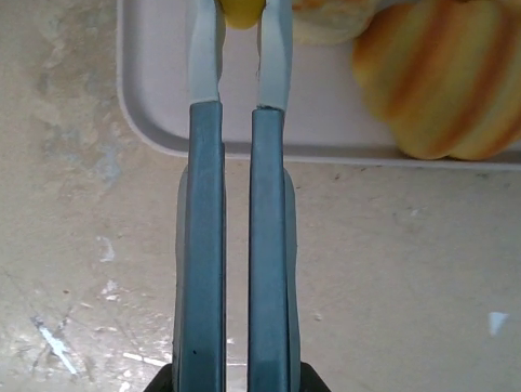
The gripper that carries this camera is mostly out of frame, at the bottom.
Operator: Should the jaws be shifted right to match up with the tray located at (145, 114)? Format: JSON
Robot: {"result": false}
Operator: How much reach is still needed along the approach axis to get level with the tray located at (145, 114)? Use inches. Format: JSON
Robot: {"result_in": 5.8}
